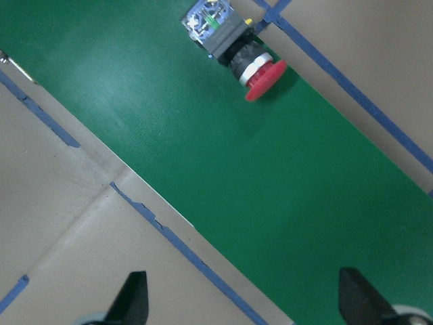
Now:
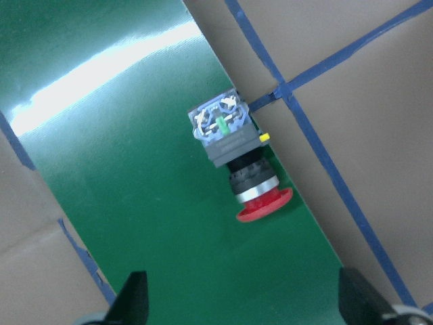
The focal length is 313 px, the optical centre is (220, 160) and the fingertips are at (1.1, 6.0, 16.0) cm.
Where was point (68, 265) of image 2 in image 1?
[129, 219]
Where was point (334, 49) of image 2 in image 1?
out of view
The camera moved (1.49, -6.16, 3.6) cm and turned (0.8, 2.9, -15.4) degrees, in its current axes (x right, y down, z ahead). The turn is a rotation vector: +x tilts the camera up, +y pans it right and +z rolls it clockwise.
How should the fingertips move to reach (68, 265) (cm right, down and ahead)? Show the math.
Same point in image 1: (129, 219)
Lens distortion: small
Corrected for the turn = (129, 219) rotated by (-0.8, -2.9, 15.4) degrees = (98, 196)
Parallax in y = 196 - 265 = -69 px
Pixels from centre = 196 - 160 = 36 px
Depth = (focal length * move down - pixels from centre * move ahead) / parallax = (313 * (-6.16) - 36 * 3.6) / (-69) = (-1928.08 - 129.6) / (-69) = -2057.68 / (-69) = 29.8 cm
Right of the camera = (x - centre x) * depth / focal length = (68 - 220) * 29.8 / 313 = -14.5 cm
Down from the camera = (y - centre y) * depth / focal length = (265 - 160) * 29.8 / 313 = 10.0 cm
From the fingertips = (right, down, depth) - fingertips = (-14.5, 10.0, 29.8) - (1.1, 6.0, 16.0) = (-15.6, 4.0, 13.8) cm
Between the fingers? no
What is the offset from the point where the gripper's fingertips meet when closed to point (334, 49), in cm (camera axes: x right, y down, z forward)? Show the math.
Same point in image 1: out of view, so can't triangulate
Estimated depth ≈ 27.8 cm
Right of the camera = (x - centre x) * depth / focal length = (334 - 220) * 27.8 / 313 = 10.1 cm
Down from the camera = (y - centre y) * depth / focal length = (49 - 160) * 27.8 / 313 = -9.9 cm
From the fingertips = (right, down, depth) - fingertips = (10.1, -9.9, 27.8) - (1.1, 6.0, 16.0) = (9.0, -15.9, 11.8) cm
Between the fingers? no
